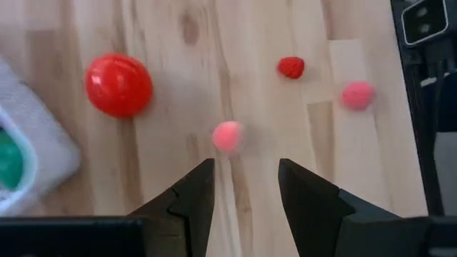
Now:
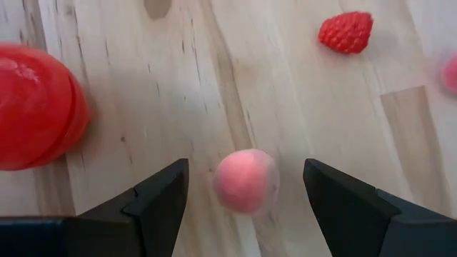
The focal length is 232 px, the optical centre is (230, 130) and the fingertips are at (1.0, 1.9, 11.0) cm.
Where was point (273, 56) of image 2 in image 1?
[252, 75]
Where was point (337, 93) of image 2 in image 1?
[283, 99]
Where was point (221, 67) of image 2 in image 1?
[222, 78]
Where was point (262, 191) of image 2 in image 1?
[237, 143]
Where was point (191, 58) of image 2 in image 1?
[206, 70]
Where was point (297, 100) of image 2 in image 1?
[261, 100]
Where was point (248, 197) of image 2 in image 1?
[231, 145]
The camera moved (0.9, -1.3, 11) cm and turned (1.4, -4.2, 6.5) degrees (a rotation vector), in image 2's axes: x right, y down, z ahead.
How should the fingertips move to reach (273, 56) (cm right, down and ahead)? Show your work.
In image 1: (252, 75)
Lens distortion: small
Without the rotation = (252, 75) rotated by (-1.4, 4.2, -6.5) degrees = (263, 77)
Shift in y = 77 - 56 = 21 px
Pixels from centre = 77 - 130 = -53 px
Depth = (focal length × move down - pixels from centre × move ahead) / shift = (232 × (-1.3) - (-53) × 11) / 21 = (-301.6 - (-583)) / 21 = 281.4 / 21 = 13.4 cm
Right of the camera = (x - centre x) × depth / focal length = (273 - 230) × 13.4 / 232 = 2.5 cm
Down from the camera = (y - centre y) × depth / focal length = (56 - 130) × 13.4 / 232 = -4.3 cm
Offset = (right, down, depth) - fingertips = (2.5, -4.3, 13.4) - (1.0, 1.9, 11.0) = (1.5, -6.2, 2.4) cm
Is that point where the fingertips would close? no
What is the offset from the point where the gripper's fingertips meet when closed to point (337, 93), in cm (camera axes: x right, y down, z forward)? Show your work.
In image 1: (283, 99)
Lens distortion: small
Without the rotation = (283, 99) rotated by (-1.4, 4.2, -6.5) degrees = (297, 97)
Shift in x = 297 - 337 = -40 px
Pixels from centre = 297 - 230 = 67 px
Depth = (focal length × move right - pixels from centre × move ahead) / shift = (232 × 0.9 - 67 × 11) / (-40) = (208.8 - 737) / (-40) = -528.2 / (-40) = 13.2 cm
Right of the camera = (x - centre x) × depth / focal length = (337 - 230) × 13.2 / 232 = 6.1 cm
Down from the camera = (y - centre y) × depth / focal length = (93 - 130) × 13.2 / 232 = -2.1 cm
Offset = (right, down, depth) - fingertips = (6.1, -2.1, 13.2) - (1.0, 1.9, 11.0) = (5.1, -4.0, 2.2) cm
Is that point where the fingertips would close? no
